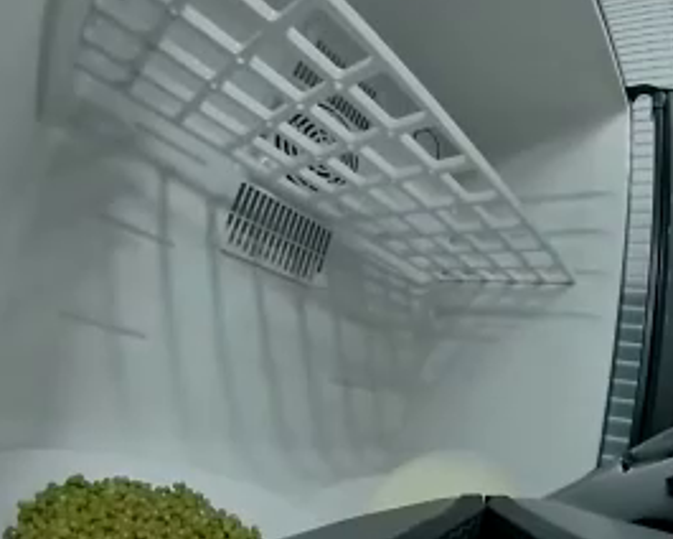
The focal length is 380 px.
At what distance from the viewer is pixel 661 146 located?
0.855 feet

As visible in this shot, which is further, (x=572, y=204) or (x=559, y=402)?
(x=572, y=204)

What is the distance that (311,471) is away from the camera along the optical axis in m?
0.311

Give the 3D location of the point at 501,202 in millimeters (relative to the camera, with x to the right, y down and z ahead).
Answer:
(94, -42, 209)

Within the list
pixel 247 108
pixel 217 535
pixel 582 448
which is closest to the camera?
pixel 217 535

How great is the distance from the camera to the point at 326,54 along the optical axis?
0.337m

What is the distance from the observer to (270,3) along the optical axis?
0.298m

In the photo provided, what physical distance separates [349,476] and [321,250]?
0.675 feet

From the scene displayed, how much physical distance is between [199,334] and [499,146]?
34.4 centimetres

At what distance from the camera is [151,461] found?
24.1cm

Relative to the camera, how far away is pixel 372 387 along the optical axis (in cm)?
36.1

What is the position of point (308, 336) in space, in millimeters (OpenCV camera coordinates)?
(-24, 55, 325)

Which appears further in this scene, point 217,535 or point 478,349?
point 478,349

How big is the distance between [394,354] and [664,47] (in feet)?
2.180

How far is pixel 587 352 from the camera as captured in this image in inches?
10.10

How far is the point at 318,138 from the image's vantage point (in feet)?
1.025

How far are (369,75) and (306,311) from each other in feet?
0.686

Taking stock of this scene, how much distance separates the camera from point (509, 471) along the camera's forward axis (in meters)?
0.270

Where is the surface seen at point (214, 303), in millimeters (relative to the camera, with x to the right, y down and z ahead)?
(-85, 23, 279)

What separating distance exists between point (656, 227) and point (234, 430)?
37.4 centimetres

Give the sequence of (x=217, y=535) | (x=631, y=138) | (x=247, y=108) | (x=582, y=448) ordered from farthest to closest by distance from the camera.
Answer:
(x=631, y=138) > (x=582, y=448) > (x=247, y=108) > (x=217, y=535)

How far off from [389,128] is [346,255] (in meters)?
0.179

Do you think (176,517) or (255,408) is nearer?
(176,517)
